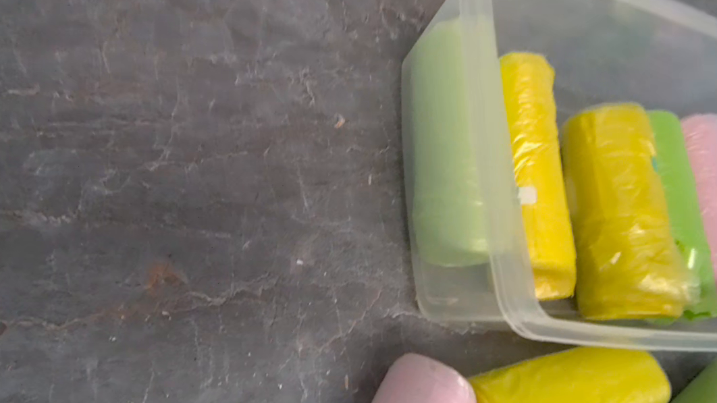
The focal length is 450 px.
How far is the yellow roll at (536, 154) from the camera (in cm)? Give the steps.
True span: about 14.3 cm
Edges: (525, 53), (554, 299)
Span in the image = sqrt((554 - 525)^2 + (299 - 53)^2) = 248 px
Depth = focal length * true span / span in the image = 450 * 14.3 / 248 = 25.9 cm
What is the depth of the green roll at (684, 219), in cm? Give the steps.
True span: about 14.1 cm
Edges: (664, 111), (703, 317)
Span in the image = sqrt((703 - 664)^2 + (317 - 111)^2) = 210 px
Depth = focal length * true span / span in the image = 450 * 14.1 / 210 = 30.2 cm
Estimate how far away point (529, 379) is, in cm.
24.5
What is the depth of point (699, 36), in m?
0.314
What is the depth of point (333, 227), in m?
0.268
